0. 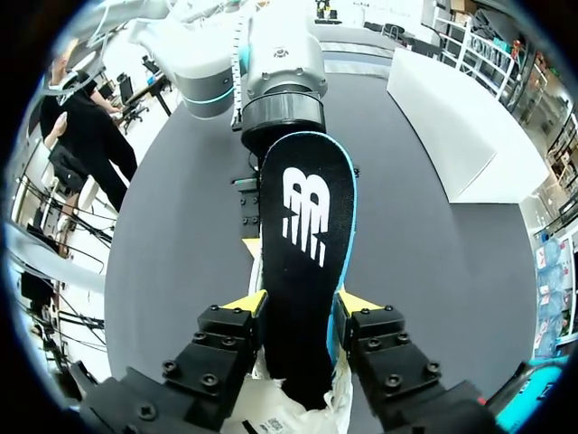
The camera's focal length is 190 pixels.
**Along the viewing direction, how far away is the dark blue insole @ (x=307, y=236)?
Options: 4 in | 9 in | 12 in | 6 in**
4 in

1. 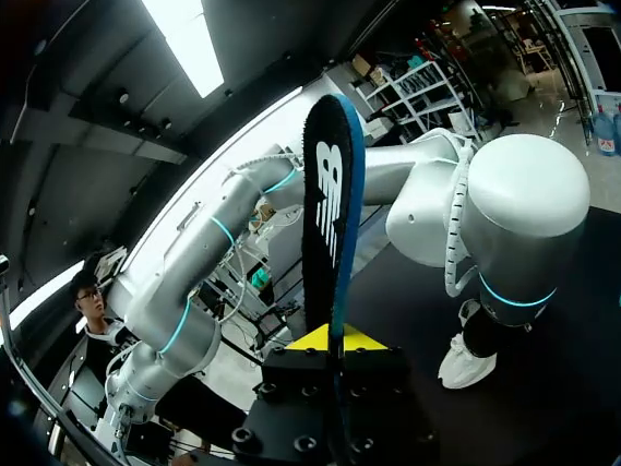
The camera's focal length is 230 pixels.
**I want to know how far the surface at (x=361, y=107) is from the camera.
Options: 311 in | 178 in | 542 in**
178 in

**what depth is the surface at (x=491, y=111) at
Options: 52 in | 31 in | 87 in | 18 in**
87 in

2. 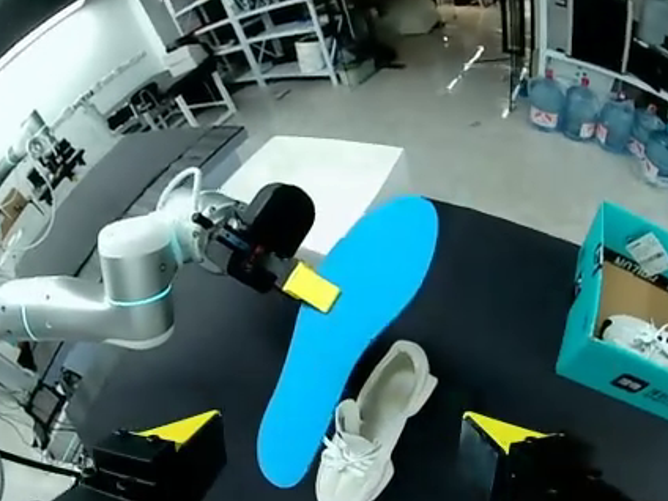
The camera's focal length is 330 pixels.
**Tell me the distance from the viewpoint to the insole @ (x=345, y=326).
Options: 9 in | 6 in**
9 in

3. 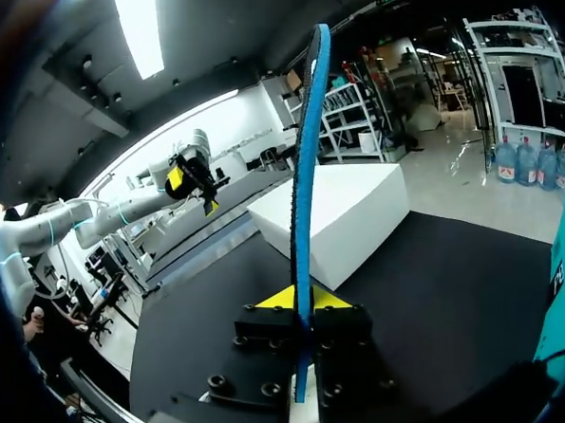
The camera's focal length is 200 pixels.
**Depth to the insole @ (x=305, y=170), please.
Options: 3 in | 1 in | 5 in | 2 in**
3 in

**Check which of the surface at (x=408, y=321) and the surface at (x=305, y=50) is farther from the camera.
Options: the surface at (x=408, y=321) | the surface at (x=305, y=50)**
the surface at (x=305, y=50)

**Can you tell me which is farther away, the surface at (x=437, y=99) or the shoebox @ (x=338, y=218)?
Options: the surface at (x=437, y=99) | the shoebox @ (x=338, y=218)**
the surface at (x=437, y=99)

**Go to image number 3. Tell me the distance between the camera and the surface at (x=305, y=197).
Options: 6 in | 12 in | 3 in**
3 in

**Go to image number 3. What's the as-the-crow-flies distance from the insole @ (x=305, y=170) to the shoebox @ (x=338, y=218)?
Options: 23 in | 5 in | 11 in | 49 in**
11 in

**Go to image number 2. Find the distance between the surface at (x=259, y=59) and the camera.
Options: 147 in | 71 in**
147 in

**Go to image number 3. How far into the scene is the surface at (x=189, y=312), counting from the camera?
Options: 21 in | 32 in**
21 in

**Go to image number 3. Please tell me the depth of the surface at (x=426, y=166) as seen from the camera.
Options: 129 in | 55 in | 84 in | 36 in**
84 in

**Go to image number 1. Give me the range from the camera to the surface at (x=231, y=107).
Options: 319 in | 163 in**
163 in

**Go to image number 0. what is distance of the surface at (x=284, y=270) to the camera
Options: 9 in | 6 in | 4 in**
4 in

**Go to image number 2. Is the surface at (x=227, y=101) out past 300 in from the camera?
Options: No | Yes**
No

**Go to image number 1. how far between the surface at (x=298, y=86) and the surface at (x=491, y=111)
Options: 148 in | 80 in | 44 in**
148 in

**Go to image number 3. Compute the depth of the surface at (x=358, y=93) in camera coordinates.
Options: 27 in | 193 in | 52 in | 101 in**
101 in

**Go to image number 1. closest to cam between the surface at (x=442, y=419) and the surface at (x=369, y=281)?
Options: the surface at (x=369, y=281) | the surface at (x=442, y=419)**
the surface at (x=442, y=419)

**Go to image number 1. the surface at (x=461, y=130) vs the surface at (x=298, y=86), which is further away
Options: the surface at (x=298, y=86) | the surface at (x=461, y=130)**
the surface at (x=298, y=86)

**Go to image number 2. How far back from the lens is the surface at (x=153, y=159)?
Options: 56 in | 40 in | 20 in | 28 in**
56 in

